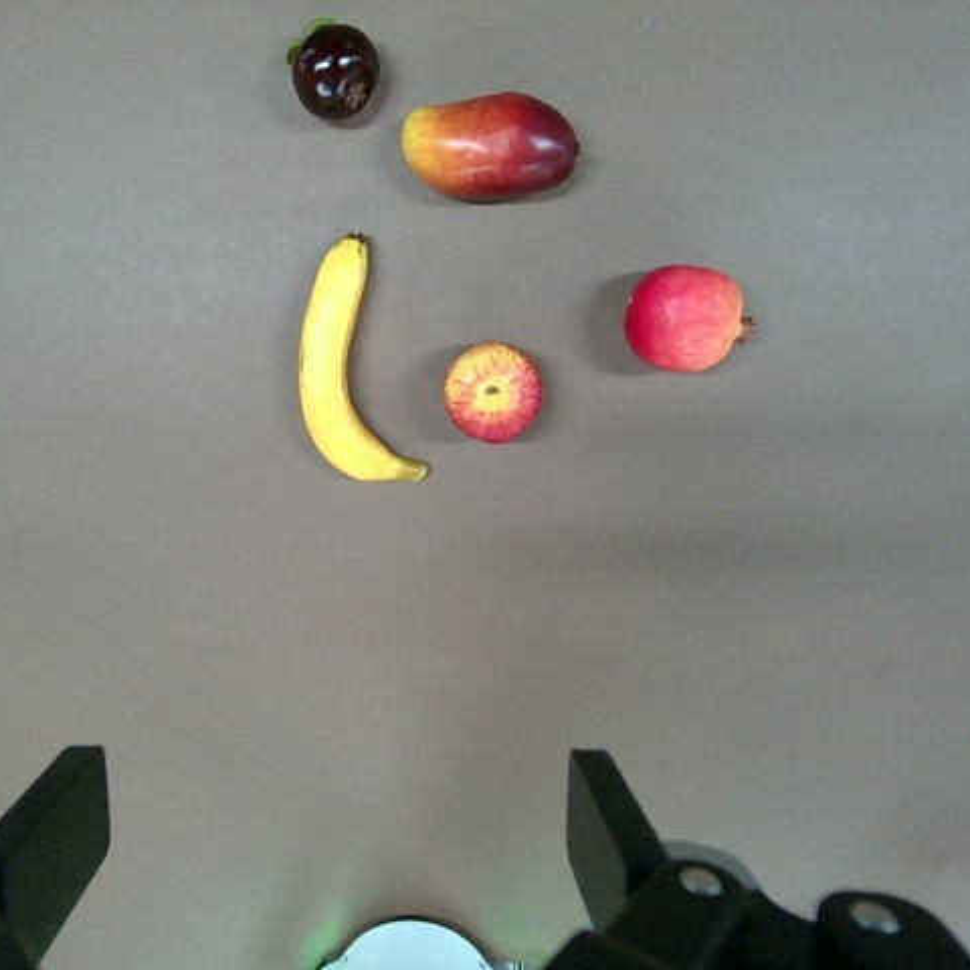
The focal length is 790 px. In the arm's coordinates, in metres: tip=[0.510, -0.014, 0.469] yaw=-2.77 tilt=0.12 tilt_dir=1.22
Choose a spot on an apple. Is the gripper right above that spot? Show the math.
Apple: pixel (494, 389)
Where the gripper would land: (421, 465)
Offset right in the image ≈ 0.053 m
Offset up in the image ≈ 0.063 m
Image right, in the arm's axes = (cos(yaw), sin(yaw)) = (cos(-2.77), sin(-2.77)) = (-0.932, -0.363)
Image up, in the arm's axes = (-sin(yaw), cos(yaw)) = (0.363, -0.932)
Move = offset right × image right + offset up × image up = 0.053 × (-0.932, -0.363) + 0.063 × (0.363, -0.932) = (-0.027, -0.078) m
Target = tip + move = (0.510, -0.014) + (-0.027, -0.078) = (0.483, -0.092) m
Distance to move = √((-0.027)² + (-0.078)²) = 0.083 m
Lined up (within 0.02 m)? 0.083 ≥ 0.02, so no
